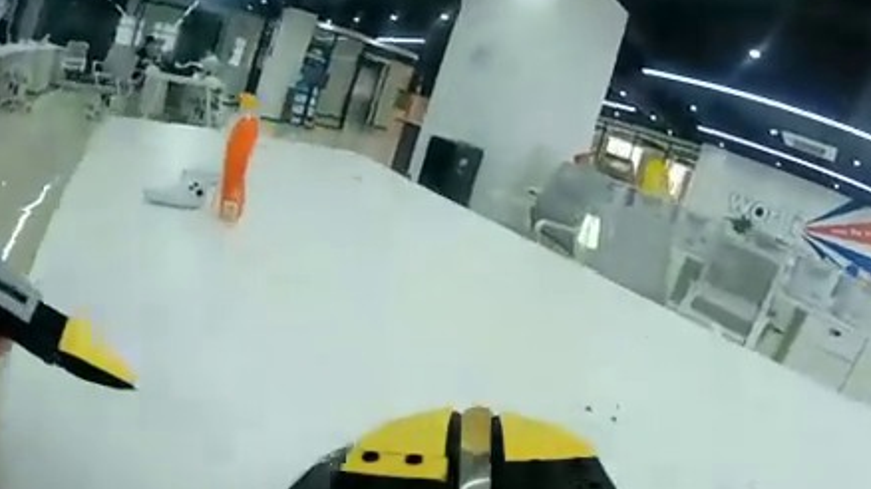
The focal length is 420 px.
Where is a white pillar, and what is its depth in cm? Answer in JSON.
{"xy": [529, 58], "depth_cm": 289.7}
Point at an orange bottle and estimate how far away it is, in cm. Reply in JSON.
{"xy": [243, 138], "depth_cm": 63.6}
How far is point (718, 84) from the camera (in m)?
4.353
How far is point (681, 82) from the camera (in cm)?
491.1
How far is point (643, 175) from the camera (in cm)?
244.7
